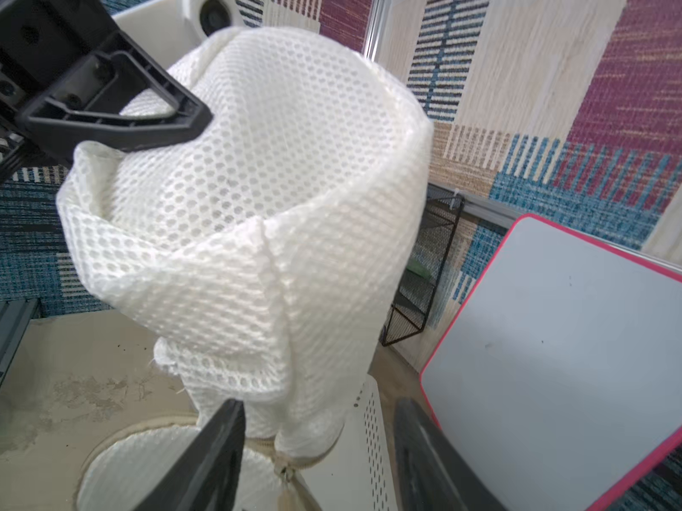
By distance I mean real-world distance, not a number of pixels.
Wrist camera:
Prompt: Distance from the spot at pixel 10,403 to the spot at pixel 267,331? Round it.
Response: around 60cm

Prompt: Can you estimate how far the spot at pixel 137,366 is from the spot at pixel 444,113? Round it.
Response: around 77cm

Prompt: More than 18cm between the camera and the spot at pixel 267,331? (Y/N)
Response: N

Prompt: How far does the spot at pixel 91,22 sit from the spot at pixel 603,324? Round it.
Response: around 49cm

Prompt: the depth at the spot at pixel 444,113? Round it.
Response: around 61cm

